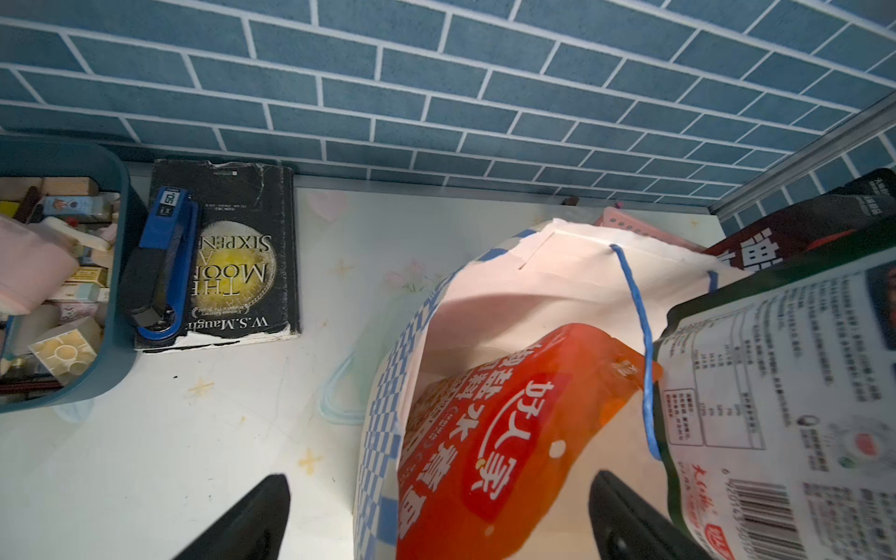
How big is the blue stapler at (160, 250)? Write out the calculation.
Actual span ≈ 14.7 cm
Edge pixels: (145, 338), (171, 187)
Apparent span = √((171 - 145)² + (338 - 187)²) = 153 px
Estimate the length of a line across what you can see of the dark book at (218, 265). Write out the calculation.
Actual span ≈ 21.3 cm
Edge pixels: (218, 164), (218, 345)
Apparent span = 345 - 164 = 181 px
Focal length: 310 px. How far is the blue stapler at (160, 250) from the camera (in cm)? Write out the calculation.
Distance from the camera = focal length × actual span / apparent span = 310 × 14.7 / 153 = 29.8 cm
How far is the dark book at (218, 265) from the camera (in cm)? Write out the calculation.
Distance from the camera = focal length × actual span / apparent span = 310 × 21.3 / 181 = 36.5 cm
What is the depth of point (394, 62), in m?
0.33
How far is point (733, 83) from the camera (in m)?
0.40
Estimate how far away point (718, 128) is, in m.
0.47
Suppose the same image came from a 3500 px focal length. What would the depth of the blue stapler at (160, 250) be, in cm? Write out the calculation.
Distance from the camera = focal length × actual span / apparent span = 3500 × 14.7 / 153 = 336.3 cm
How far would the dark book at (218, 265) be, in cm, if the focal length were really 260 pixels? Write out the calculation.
Distance from the camera = focal length × actual span / apparent span = 260 × 21.3 / 181 = 30.6 cm
